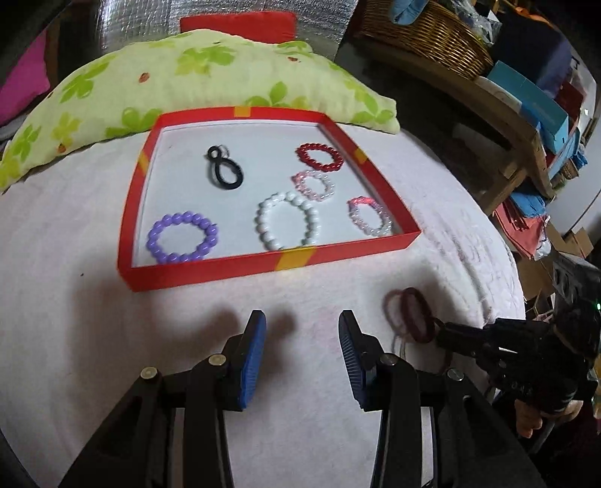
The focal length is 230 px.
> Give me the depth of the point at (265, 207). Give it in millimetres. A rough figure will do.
206
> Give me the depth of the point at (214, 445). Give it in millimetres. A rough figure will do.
42
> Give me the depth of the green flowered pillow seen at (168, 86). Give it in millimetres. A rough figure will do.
228
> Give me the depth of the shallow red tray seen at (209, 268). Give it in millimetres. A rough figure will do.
145
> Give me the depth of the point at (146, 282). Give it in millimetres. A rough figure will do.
133
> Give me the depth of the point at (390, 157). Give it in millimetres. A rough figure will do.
377
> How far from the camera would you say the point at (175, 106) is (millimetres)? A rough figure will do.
248
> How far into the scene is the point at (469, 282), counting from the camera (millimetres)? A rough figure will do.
240
